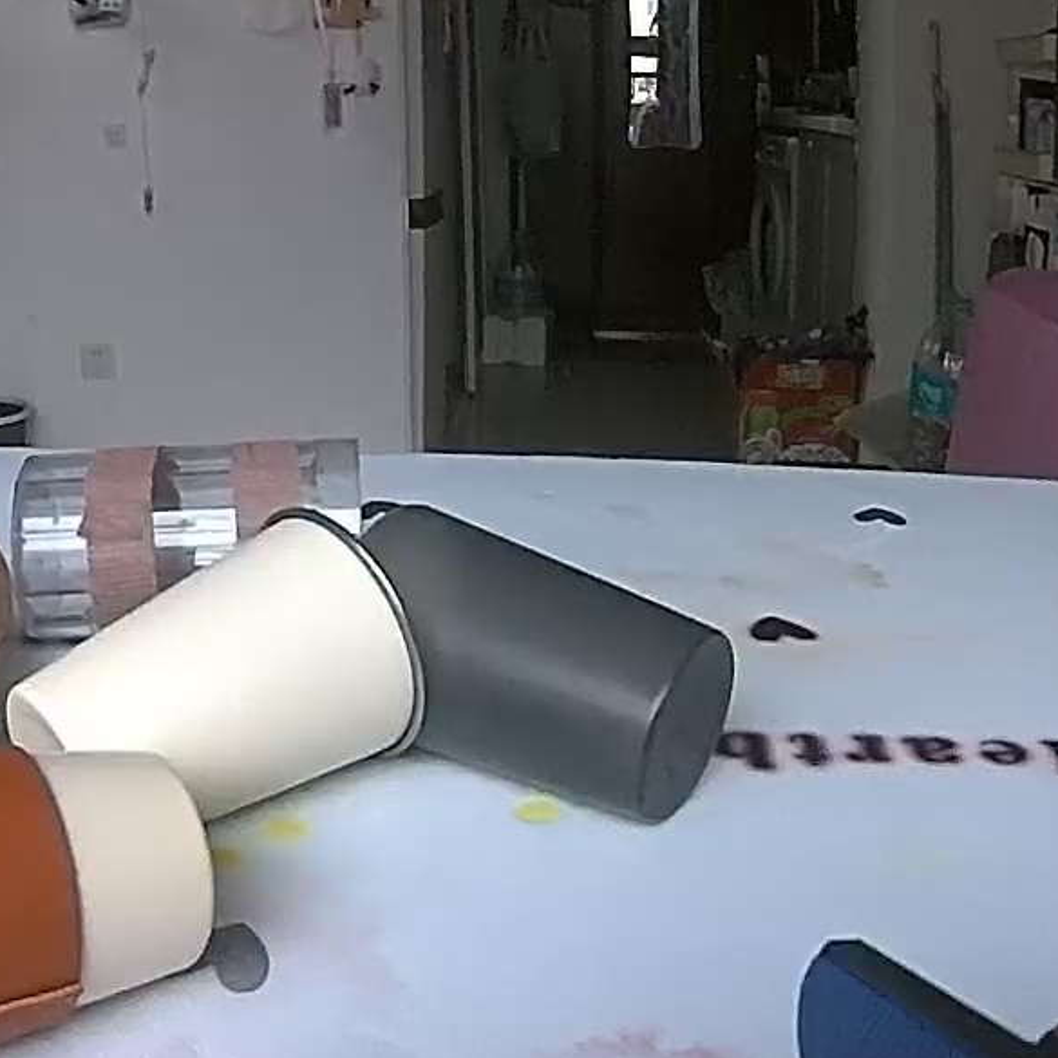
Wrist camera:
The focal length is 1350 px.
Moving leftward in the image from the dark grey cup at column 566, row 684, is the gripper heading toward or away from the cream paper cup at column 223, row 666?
toward
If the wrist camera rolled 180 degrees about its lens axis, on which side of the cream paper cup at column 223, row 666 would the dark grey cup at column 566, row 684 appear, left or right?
left
